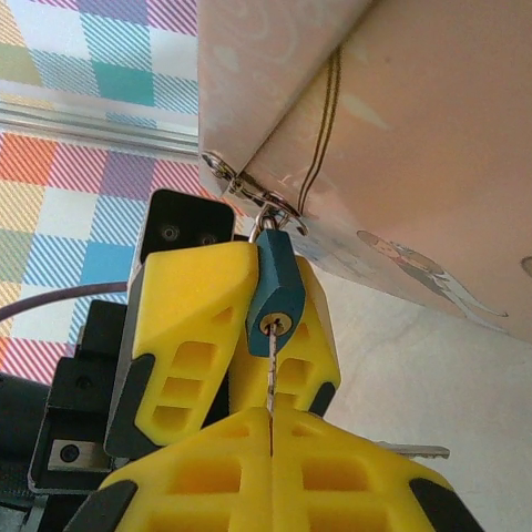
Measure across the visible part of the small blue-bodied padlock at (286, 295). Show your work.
Real size ≈ 1.3 cm
Endpoints: (255, 291), (305, 298)
Apparent size = √((305 - 255)² + (298 - 291)²) = 50 px
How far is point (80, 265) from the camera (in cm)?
73.6
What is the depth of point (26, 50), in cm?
62.6
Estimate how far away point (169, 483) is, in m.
0.07
